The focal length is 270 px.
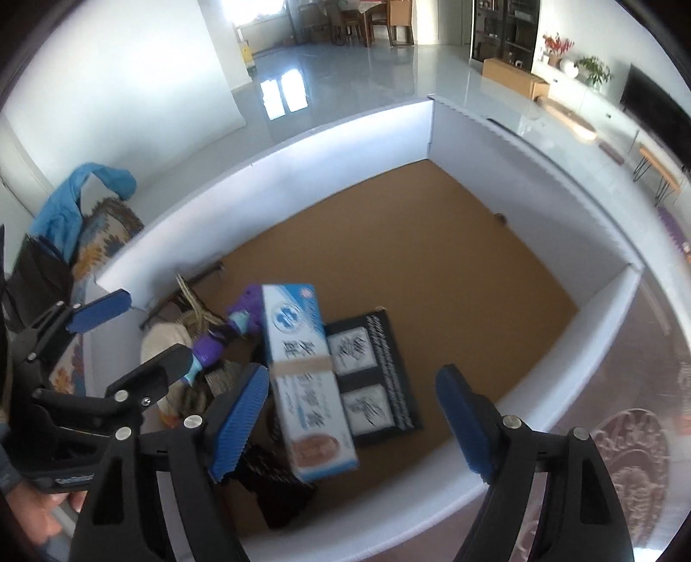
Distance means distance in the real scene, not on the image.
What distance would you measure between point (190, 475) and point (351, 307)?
0.618ft

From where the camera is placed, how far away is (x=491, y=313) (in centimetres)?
21.0

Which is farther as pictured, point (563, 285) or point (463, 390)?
point (563, 285)

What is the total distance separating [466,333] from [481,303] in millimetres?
33

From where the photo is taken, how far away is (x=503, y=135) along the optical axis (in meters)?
0.193

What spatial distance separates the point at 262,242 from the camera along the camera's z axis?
10.46 inches

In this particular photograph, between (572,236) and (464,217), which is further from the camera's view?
(464,217)

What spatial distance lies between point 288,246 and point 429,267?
0.141m

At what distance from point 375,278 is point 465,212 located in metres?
0.130

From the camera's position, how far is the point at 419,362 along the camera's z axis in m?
0.199

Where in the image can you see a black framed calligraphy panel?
[374, 381]

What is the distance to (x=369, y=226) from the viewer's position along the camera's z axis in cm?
26.0

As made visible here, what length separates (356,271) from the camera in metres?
0.241

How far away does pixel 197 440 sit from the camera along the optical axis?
62mm

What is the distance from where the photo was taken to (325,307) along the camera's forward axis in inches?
9.00

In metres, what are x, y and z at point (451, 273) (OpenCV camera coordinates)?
(0.092, -0.020, 0.231)

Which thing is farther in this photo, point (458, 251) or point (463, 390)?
point (458, 251)

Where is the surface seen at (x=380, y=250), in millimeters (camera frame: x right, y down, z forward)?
(27, -42, 248)
